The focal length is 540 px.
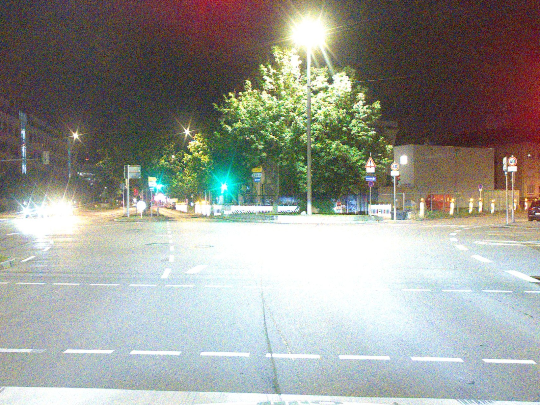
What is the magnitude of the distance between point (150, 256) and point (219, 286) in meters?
5.65

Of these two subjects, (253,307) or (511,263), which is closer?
(253,307)

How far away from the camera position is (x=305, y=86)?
4369 cm

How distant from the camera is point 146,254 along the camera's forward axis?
1537cm

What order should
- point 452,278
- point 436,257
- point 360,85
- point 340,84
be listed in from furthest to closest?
point 360,85 > point 340,84 > point 436,257 > point 452,278

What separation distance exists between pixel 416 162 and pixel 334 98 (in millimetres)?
34636

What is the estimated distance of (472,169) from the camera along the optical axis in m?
79.2

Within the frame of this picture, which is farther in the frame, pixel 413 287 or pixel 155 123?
pixel 155 123

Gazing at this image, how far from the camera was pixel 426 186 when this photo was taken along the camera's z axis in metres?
74.3

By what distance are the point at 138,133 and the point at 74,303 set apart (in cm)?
5227

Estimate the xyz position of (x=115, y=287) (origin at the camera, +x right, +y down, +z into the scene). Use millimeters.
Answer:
(-2741, 1433, 9720)

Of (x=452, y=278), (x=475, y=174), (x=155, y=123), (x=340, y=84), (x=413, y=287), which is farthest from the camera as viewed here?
(x=475, y=174)

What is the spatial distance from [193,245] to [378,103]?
30787mm

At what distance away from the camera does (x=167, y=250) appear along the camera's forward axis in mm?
16675

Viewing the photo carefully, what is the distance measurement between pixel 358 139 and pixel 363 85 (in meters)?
6.38

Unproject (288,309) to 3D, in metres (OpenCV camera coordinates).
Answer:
(0.25, 1.44, 7.71)

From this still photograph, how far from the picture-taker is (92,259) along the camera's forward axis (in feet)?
46.2

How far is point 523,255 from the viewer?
47.2ft

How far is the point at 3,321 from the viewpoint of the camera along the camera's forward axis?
22.7 ft

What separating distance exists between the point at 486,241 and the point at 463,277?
27.0 ft

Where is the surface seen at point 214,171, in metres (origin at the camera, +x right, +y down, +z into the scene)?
(-5.68, -3.04, 55.97)

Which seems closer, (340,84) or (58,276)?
(58,276)

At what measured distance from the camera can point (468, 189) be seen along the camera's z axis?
258 feet
